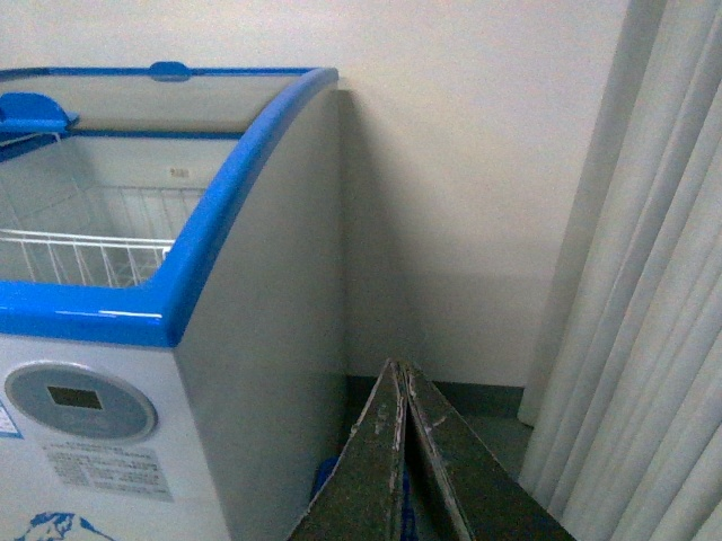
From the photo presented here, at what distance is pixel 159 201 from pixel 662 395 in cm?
79.1

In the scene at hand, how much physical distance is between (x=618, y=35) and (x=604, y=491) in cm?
64.3

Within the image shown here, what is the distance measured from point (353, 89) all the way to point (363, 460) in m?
0.743

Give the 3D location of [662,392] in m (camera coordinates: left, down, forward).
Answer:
(-0.330, 0.128, 0.487)

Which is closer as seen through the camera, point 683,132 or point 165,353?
point 165,353

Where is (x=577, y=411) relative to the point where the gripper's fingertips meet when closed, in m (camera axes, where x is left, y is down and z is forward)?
(-0.338, 0.196, 0.616)

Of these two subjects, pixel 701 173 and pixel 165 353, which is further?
pixel 701 173

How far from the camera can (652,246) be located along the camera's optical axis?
52.2 cm

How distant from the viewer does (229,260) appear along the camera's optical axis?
1.087ft

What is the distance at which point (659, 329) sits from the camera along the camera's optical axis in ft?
1.656

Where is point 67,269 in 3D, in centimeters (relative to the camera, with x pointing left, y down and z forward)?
(43.1, -0.9, 65.2)

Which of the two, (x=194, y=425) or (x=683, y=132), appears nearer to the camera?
(x=194, y=425)

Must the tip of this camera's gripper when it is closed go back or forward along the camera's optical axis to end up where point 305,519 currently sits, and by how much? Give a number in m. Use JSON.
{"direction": "back", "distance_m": 0.041}

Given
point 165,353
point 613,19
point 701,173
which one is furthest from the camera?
point 613,19

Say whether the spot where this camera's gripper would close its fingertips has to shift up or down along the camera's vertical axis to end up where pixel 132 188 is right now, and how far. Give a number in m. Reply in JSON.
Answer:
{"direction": "up", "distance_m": 0.174}

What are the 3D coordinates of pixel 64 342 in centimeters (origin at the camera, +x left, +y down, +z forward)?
(18.0, 4.0, 27.0)

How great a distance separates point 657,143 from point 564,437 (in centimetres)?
50.6

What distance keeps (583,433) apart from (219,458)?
612 mm

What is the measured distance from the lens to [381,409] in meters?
0.080

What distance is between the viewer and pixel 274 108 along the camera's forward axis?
18.69 inches

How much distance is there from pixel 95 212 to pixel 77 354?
23.62 inches

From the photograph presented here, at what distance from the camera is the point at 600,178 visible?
27.59 inches

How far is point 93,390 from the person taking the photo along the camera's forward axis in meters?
0.288

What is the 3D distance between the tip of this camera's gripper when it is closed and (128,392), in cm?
24.7

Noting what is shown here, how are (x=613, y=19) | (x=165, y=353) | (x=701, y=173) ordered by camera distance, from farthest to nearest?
(x=613, y=19) → (x=701, y=173) → (x=165, y=353)

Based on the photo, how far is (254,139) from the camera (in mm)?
403

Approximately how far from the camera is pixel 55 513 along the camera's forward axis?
378 mm
